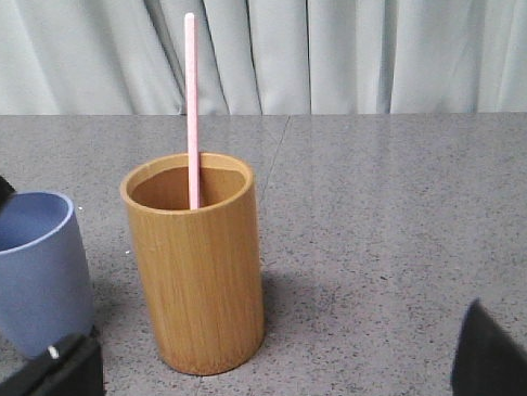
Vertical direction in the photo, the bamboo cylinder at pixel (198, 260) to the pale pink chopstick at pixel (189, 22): up.
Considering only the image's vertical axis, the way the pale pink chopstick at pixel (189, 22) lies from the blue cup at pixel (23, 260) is up.
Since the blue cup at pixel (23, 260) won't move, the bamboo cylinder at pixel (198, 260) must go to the left in the image to meet it.
